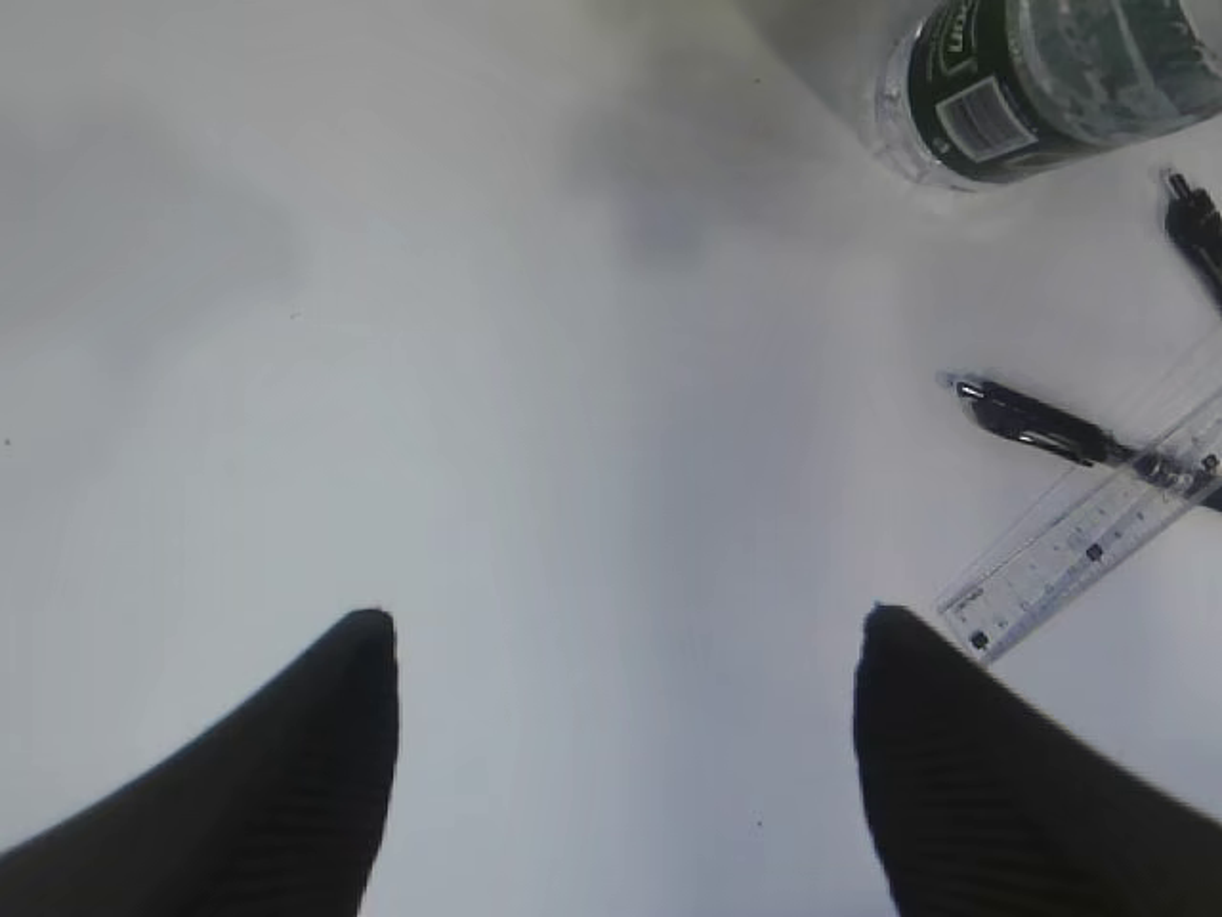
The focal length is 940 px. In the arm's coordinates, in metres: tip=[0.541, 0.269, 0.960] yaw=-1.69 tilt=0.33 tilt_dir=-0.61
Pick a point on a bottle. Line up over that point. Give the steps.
Bottle: pixel (1032, 77)
Spot straight below the gripper: (528, 480)
Offset right in the image ≈ 0.117 m
Offset up in the image ≈ 0.110 m
Image right, in the arm's axes = (cos(yaw), sin(yaw)) = (cos(-1.69), sin(-1.69)) = (-0.119, -0.993)
Image up, in the arm's axes = (-sin(yaw), cos(yaw)) = (0.993, -0.119)
Move = offset right · image right + offset up · image up = 0.117 · (-0.119, -0.993) + 0.110 · (0.993, -0.119) = (0.095, -0.129) m
Goal = tip + move = (0.541, 0.269) + (0.095, -0.129) = (0.636, 0.140) m
Distance to move = √(0.095² + (-0.129)²) = 0.160 m
Lined up already (within 0.02 m)? 0.160 ≥ 0.02, so no
